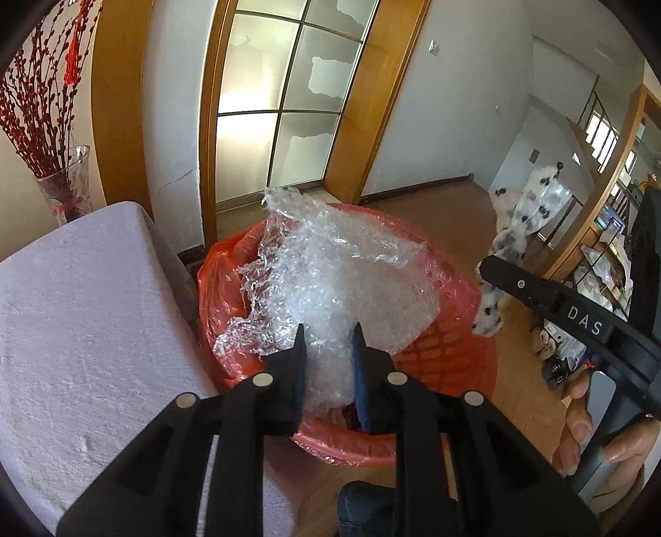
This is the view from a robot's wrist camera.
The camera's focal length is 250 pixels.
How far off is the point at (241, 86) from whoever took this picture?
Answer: 866 millimeters
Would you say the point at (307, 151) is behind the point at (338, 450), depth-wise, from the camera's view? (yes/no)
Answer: yes
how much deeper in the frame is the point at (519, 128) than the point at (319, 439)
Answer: 3136 millimeters
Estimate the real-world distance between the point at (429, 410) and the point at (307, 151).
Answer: 1578 millimeters
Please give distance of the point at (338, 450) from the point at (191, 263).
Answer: 1075 millimeters
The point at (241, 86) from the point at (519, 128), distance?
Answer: 5072 millimeters
